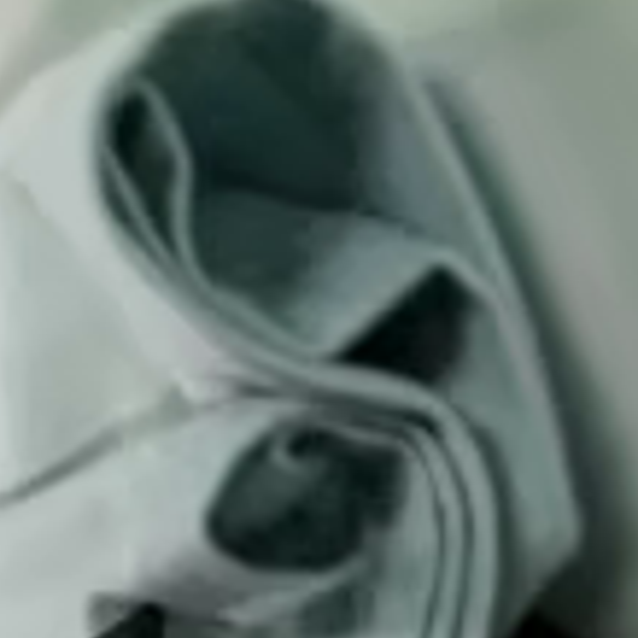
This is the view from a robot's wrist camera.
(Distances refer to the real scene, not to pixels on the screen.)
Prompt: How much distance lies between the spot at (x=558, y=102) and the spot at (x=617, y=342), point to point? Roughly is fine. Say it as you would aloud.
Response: Three centimetres.

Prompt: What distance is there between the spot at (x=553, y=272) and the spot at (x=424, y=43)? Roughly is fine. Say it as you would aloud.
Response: Three centimetres.

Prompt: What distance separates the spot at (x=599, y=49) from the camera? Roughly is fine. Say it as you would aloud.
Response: Fourteen centimetres.

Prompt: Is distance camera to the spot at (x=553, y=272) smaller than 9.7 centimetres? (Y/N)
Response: N.

